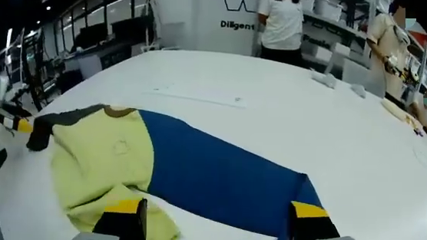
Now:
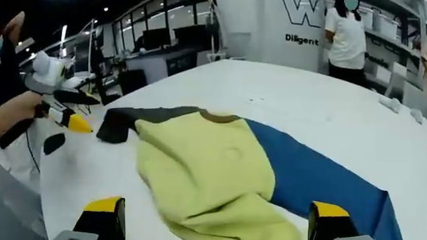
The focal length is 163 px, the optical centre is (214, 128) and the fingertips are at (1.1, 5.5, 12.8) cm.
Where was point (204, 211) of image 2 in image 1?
[83, 202]
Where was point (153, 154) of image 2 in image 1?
[61, 155]
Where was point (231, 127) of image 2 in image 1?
[128, 120]
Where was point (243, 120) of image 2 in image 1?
[137, 112]
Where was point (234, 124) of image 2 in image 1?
[130, 117]
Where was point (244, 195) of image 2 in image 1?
[114, 186]
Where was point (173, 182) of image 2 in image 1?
[70, 179]
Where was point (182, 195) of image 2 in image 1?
[73, 189]
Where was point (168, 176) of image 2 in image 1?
[68, 174]
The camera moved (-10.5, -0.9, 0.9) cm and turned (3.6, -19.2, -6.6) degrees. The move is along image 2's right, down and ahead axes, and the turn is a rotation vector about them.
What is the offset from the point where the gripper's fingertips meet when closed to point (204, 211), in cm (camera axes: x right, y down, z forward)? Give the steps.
Match in image 1: (83, 202)
Lens distortion: too large to triangulate
Estimated depth ≈ 16.5 cm
Right of the camera ≈ -1.1 cm
Down from the camera ≈ 9.3 cm
From the fingertips = (right, down, depth) − fingertips = (-1.1, 9.3, 16.5) − (1.1, 5.5, 12.8) = (-2.2, 3.8, 3.7) cm
Would closing now pinch that exact spot? no
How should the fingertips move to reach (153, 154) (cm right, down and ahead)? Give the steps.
Match in image 1: (61, 155)
Lens distortion: too large to triangulate
Estimated depth ≈ 27.7 cm
Right of the camera ≈ -11.1 cm
Down from the camera ≈ 4.7 cm
From the fingertips = (right, down, depth) − fingertips = (-11.1, 4.7, 27.7) − (1.1, 5.5, 12.8) = (-12.2, -0.8, 14.9) cm
Would closing now pinch that exact spot? no
